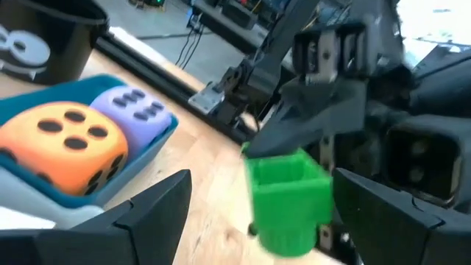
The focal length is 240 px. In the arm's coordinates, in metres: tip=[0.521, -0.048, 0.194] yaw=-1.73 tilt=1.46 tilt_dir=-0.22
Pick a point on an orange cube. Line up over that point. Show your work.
Orange cube: pixel (61, 139)
Spot straight below the gripper: (256, 180)
Offset right in the image ≈ -0.119 m
Offset up in the image ≈ 0.082 m
Image right, in the arm's axes = (cos(yaw), sin(yaw)) = (cos(-1.73), sin(-1.73)) = (-0.159, -0.987)
Image up, in the arm's axes = (-sin(yaw), cos(yaw)) = (0.987, -0.159)
Move = offset right × image right + offset up × image up = -0.119 × (-0.159, -0.987) + 0.082 × (0.987, -0.159) = (0.100, 0.104) m
Target = tip + move = (0.521, -0.048) + (0.100, 0.104) = (0.621, 0.056) m
Length of the move = √(0.100² + 0.104²) = 0.144 m
Lined up before the move (within 0.02 m)? 0.144 ≥ 0.02, so no
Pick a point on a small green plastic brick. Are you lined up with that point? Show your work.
Small green plastic brick: pixel (283, 227)
Spot straight below the gripper: (256, 180)
Offset right in the image ≈ 0.014 m
Offset up in the image ≈ -0.019 m
Image right, in the arm's axes = (cos(yaw), sin(yaw)) = (cos(-1.73), sin(-1.73)) = (-0.159, -0.987)
Image up, in the arm's axes = (-sin(yaw), cos(yaw)) = (0.987, -0.159)
Move = offset right × image right + offset up × image up = 0.014 × (-0.159, -0.987) + (-0.019) × (0.987, -0.159) = (-0.021, -0.011) m
Target = tip + move = (0.521, -0.048) + (-0.021, -0.011) = (0.500, -0.059) m
Length of the move = √((-0.021)² + (-0.011)²) = 0.024 m
Lined up (within 0.02 m)? 0.024 ≥ 0.02, so no
